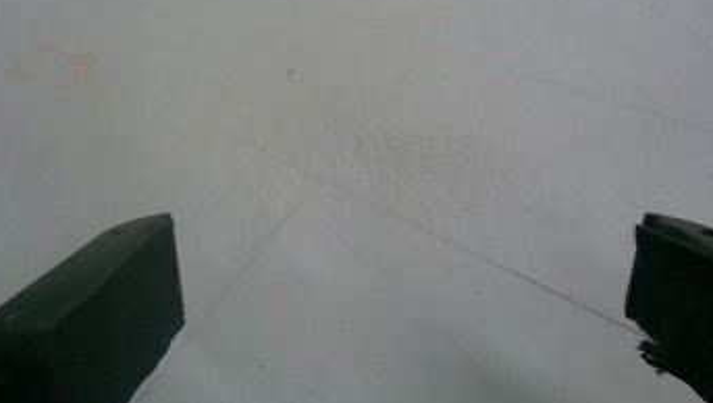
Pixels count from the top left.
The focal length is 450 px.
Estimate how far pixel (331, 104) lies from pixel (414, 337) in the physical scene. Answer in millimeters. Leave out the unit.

110

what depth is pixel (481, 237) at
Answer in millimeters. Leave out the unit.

161

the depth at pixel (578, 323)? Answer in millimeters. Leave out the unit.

141

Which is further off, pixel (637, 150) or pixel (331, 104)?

pixel (331, 104)

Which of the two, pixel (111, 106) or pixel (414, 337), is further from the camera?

pixel (111, 106)

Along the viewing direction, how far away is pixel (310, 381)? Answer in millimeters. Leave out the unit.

141

